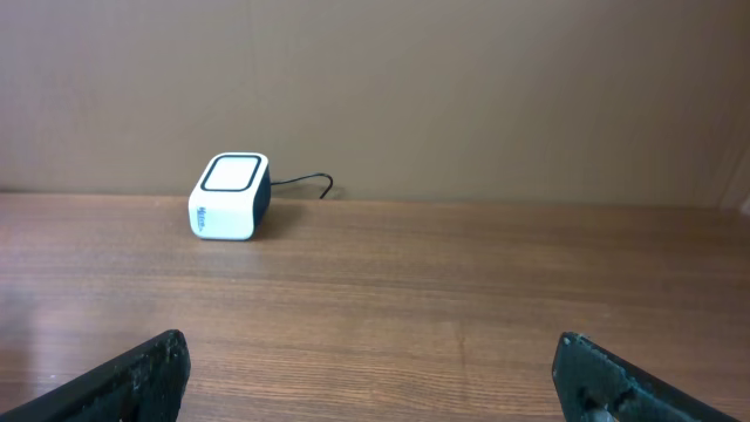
What direction, left or right, puts the gripper in line with the scanner at pixel 231,195?
Left
How far away along the pointing direction is the scanner at pixel 231,195 from the gripper fingertips? A rough figure will do.
Roughly 39 cm
